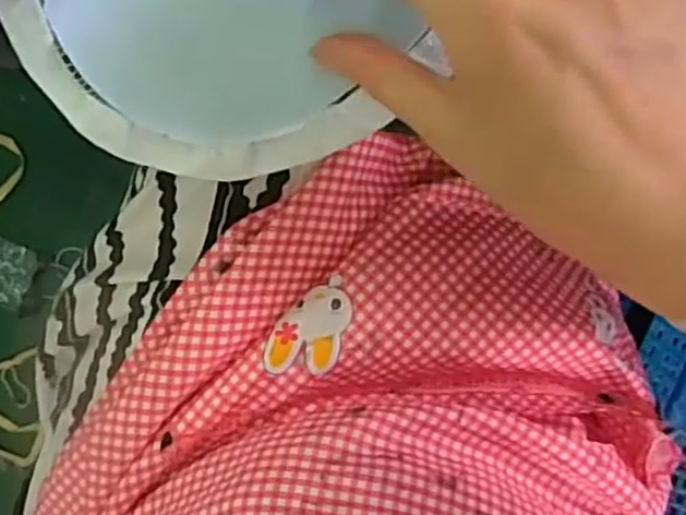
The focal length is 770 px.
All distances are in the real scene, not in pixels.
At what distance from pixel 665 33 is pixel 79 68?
185mm

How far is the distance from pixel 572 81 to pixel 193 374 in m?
0.248

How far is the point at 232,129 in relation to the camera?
0.907 feet

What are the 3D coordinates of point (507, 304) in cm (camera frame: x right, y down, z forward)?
(8.4, 2.4, 39.9)

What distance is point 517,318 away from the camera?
39.6 cm

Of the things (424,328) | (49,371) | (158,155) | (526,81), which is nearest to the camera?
(526,81)

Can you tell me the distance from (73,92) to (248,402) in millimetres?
183

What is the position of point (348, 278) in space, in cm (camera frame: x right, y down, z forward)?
(0.3, 1.0, 38.5)

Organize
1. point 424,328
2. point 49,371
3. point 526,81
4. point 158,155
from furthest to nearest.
point 49,371
point 424,328
point 158,155
point 526,81

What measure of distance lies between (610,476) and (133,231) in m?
0.274

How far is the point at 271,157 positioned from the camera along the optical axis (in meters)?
0.281

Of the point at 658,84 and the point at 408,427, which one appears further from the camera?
the point at 408,427

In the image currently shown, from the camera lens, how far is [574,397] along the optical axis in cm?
42.9

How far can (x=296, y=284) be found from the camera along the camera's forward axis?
1.285ft

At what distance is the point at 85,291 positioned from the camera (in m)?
0.407

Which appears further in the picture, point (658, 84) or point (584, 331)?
point (584, 331)

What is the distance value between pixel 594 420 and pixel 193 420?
0.226 metres

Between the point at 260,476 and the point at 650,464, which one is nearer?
the point at 260,476

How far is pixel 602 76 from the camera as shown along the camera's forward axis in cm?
19.5

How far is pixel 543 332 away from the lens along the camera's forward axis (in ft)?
1.298

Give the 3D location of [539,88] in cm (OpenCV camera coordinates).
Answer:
(5.0, -4.3, 19.8)

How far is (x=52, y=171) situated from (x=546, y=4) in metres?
0.916

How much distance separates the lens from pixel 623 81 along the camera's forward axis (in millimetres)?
199
